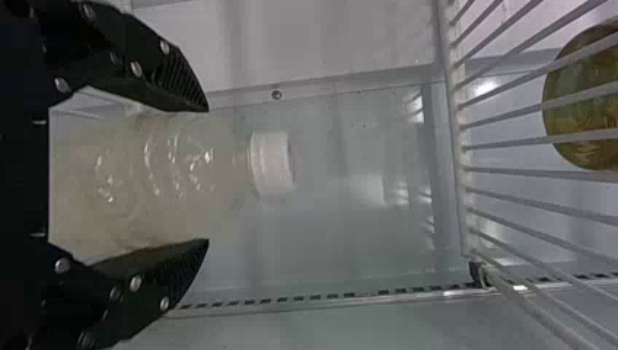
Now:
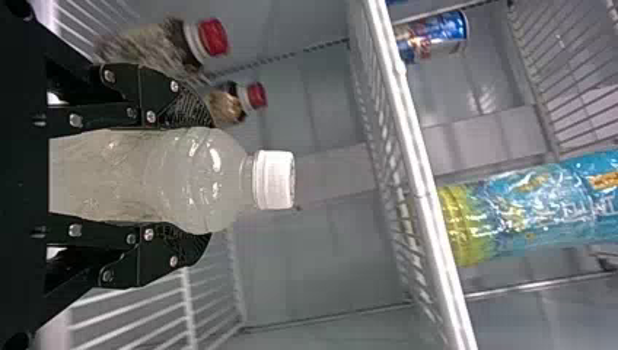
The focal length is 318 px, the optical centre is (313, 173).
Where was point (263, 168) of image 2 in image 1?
moved
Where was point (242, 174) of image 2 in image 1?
moved
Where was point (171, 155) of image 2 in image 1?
moved
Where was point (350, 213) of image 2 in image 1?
[374, 112]
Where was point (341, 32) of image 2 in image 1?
out of view
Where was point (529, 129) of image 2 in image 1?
out of view
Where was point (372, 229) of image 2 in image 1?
[411, 145]
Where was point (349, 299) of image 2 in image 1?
[354, 265]
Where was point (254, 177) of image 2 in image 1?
moved
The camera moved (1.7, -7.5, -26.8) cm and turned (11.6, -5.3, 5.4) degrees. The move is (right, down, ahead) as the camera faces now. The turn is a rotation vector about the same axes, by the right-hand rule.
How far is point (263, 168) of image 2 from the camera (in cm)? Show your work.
Match in image 1: it moved, so can't triangulate
Depth by eye: about 15.4 cm
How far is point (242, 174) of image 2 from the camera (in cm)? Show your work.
Match in image 1: it moved, so can't triangulate
Depth by eye: about 15.5 cm
